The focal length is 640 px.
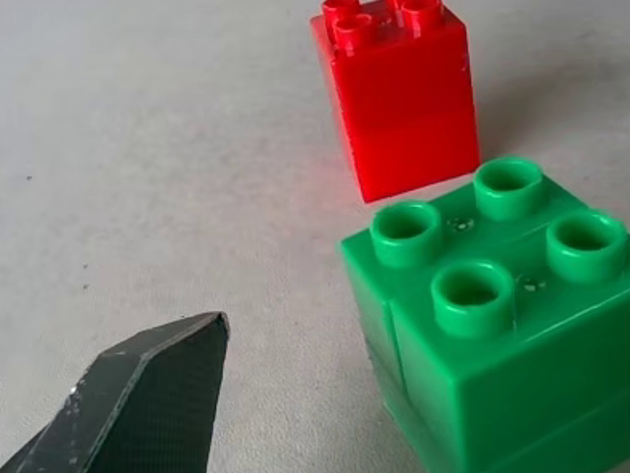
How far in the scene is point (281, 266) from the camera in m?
0.150

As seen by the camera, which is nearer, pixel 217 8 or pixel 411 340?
pixel 411 340

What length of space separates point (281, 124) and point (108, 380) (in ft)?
0.460

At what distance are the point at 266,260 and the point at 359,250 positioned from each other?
0.063 meters

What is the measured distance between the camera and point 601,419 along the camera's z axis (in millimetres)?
83

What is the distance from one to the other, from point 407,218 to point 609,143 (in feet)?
0.307

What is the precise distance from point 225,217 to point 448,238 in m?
0.094

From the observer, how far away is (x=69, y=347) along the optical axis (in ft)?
0.480

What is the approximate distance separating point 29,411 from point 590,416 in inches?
4.36

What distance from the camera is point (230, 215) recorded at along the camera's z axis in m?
0.171

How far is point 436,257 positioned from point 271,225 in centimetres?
8.4

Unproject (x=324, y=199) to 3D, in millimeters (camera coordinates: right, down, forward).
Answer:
(3, -9, 167)

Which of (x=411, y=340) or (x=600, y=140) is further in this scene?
(x=600, y=140)

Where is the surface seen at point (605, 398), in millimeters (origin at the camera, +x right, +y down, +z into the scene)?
(40, 22, 81)

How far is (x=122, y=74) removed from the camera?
0.266 meters

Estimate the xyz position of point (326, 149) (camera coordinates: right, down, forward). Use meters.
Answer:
(0.004, -0.025, 0.185)

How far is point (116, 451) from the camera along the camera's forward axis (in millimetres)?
65

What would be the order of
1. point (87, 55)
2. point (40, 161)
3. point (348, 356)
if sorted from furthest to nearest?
point (87, 55), point (40, 161), point (348, 356)

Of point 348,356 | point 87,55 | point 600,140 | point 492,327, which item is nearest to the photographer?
point 492,327

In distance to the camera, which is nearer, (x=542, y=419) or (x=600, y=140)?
(x=542, y=419)

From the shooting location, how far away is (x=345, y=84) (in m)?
0.143

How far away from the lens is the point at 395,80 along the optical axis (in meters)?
0.144

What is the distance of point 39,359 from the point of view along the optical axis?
0.146 meters
